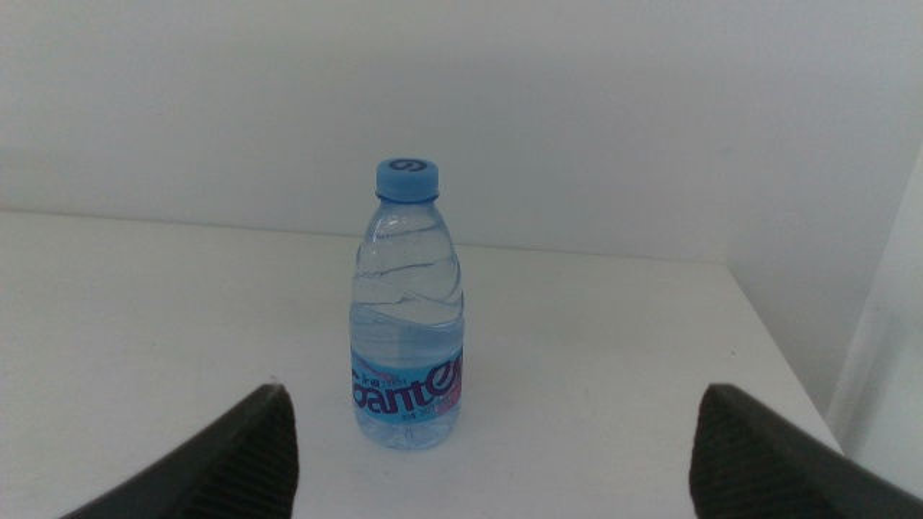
Prompt: Ignore everything else; how wide is the bottle? I need it in metres.
Response: about 0.060 metres

